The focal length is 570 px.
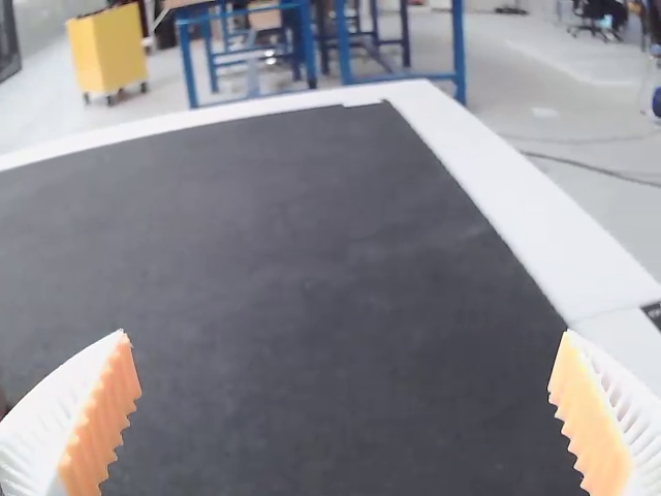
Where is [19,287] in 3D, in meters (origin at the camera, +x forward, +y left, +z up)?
(0.512, 0.338, -0.029)

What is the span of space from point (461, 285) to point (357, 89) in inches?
25.04

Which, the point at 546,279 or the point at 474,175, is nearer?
the point at 546,279

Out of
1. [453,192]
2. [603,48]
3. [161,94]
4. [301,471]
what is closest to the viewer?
[301,471]

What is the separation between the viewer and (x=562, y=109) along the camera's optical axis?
2631mm

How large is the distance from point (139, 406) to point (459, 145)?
530mm

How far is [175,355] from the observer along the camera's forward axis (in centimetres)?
40.6

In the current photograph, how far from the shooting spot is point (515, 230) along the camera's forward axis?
0.53 metres

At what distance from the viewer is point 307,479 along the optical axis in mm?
301

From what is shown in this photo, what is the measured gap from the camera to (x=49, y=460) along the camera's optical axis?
0.09m

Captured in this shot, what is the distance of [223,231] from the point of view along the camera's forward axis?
0.57m

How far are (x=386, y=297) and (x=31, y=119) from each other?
11.431ft

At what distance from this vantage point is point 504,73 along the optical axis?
321.3 centimetres

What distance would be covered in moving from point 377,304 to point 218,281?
0.475 ft

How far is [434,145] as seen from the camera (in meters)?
0.73

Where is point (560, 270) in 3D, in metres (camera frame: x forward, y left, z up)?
(0.473, -0.197, -0.009)

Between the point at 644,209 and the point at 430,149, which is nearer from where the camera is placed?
the point at 430,149

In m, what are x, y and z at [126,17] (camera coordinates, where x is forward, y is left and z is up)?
(2.763, 1.212, 1.392)

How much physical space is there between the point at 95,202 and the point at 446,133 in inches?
19.00

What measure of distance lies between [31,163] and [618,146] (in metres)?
2.27

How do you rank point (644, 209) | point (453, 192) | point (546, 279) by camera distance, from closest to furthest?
point (546, 279)
point (453, 192)
point (644, 209)

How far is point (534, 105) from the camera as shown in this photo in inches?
105.30

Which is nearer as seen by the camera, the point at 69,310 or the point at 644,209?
the point at 69,310
